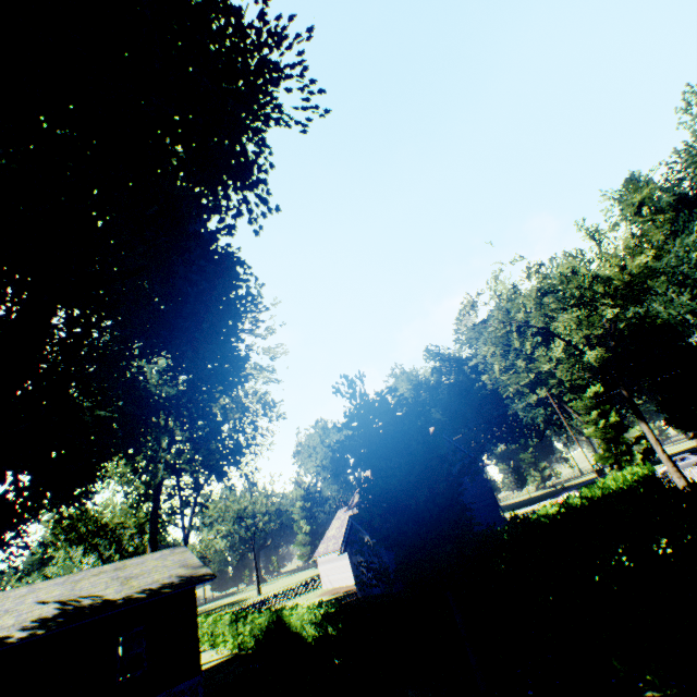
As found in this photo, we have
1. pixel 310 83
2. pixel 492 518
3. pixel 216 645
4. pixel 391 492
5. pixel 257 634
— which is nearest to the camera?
pixel 310 83

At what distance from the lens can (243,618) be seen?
2341cm

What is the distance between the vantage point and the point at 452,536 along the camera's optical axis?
9539 mm

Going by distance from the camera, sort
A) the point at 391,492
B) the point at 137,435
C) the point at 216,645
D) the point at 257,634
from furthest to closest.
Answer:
the point at 216,645 → the point at 257,634 → the point at 137,435 → the point at 391,492

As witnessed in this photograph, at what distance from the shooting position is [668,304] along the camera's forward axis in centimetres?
4891

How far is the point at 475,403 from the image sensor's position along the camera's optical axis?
236ft

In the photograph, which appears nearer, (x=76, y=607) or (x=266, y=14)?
(x=266, y=14)

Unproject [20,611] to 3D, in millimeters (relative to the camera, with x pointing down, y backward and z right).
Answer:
(10784, -14289, -13463)

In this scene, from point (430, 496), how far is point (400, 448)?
197cm

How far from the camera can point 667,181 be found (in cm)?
5097

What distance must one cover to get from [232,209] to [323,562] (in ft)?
142

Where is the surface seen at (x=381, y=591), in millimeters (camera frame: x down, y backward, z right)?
(18247, -26125, 2490)

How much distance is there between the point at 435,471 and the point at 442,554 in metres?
2.10

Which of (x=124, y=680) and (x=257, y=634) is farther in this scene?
(x=257, y=634)

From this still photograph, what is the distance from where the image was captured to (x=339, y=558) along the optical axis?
38.9 m

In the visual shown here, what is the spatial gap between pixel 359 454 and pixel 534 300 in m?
22.0

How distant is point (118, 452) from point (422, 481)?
637 inches

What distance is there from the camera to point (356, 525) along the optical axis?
28078mm

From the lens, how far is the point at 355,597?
93.0ft

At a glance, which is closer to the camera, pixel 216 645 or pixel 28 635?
pixel 28 635

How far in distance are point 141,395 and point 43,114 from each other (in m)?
13.3

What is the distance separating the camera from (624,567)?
24.0 ft

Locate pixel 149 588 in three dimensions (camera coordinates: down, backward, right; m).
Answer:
(10.55, -15.30, -8.73)
